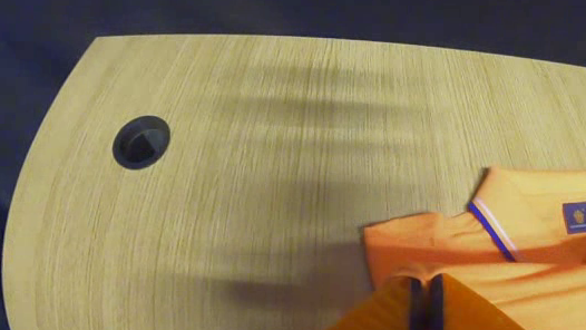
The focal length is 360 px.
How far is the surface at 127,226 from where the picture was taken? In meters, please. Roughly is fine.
Maybe 0.26 meters.
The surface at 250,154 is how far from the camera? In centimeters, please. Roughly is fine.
29 centimeters or so.
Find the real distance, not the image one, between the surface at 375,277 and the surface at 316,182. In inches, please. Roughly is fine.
That's roughly 4 inches.
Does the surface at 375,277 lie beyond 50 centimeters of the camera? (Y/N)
N
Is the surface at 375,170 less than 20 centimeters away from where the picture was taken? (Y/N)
N
